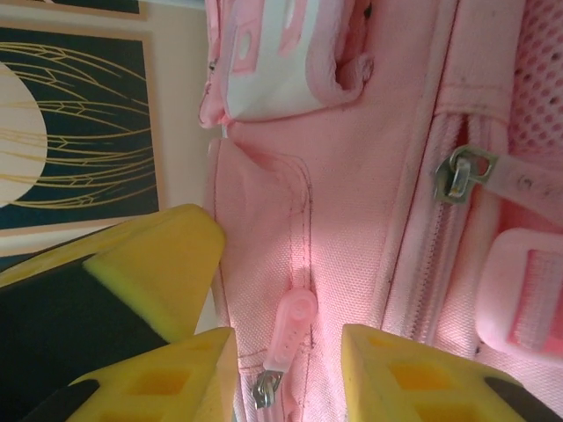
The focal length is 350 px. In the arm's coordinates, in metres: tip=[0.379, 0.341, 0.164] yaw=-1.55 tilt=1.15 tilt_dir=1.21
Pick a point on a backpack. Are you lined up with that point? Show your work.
Backpack: pixel (385, 171)
Going straight down, the gripper lands at: (391, 316)
Gap right in the picture ≈ -0.006 m
Gap up in the picture ≈ 0.045 m
Picture right, in the arm's axes = (cos(yaw), sin(yaw)) = (cos(-1.55), sin(-1.55)) = (0.021, -1.000)
Picture up, in the arm's axes = (-sin(yaw), cos(yaw)) = (1.000, 0.021)
Move = gap right * picture right + gap up * picture up = -0.006 * (0.021, -1.000) + 0.045 * (1.000, 0.021) = (0.045, 0.007) m
Target = tip + move = (0.379, 0.341) + (0.045, 0.007) = (0.424, 0.348) m
Distance to move = sqrt(0.045^2 + 0.007^2) = 0.046 m
Lined up (within 0.02 m)? 0.046 >= 0.02, so no
